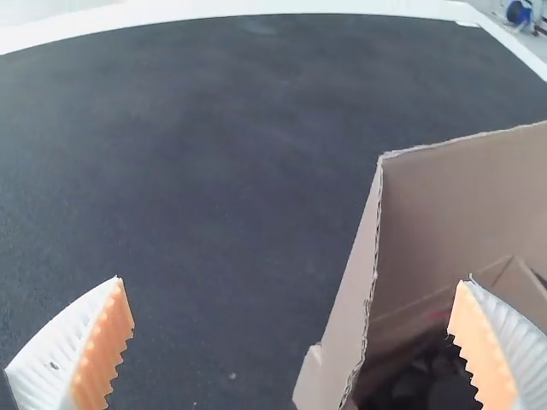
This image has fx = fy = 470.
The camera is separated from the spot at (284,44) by 26.3 inches.
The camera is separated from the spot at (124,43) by 24.7 inches.
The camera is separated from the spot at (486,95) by 26.0 inches.
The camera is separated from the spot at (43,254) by 14.1 inches.
